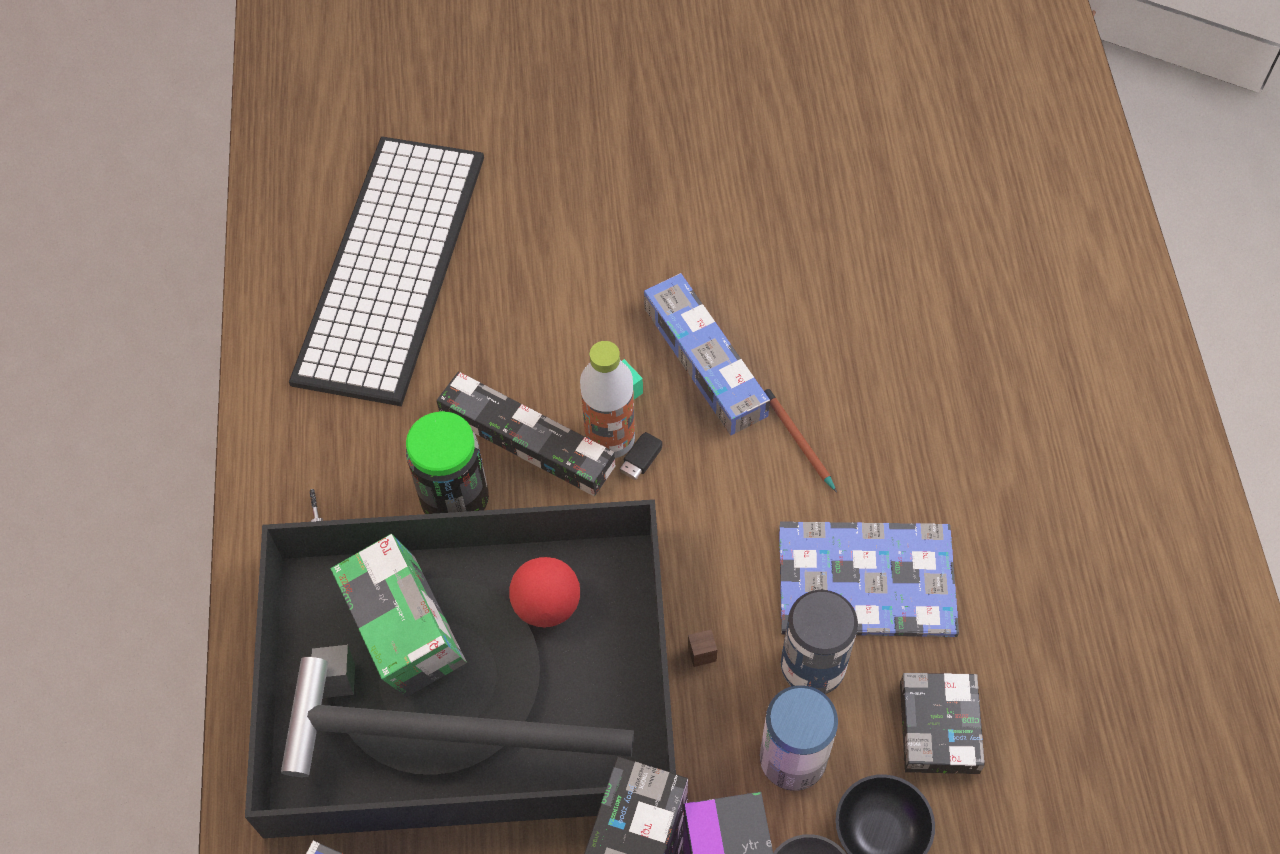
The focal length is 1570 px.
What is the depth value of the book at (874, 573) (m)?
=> 1.63 m
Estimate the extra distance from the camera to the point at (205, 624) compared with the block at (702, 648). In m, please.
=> 0.98 m
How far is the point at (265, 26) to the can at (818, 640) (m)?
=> 1.12 m
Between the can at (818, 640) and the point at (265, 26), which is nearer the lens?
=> the can at (818, 640)
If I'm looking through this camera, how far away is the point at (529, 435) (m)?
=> 1.69 m
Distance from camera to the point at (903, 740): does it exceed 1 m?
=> yes
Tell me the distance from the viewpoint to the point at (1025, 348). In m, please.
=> 1.77 m
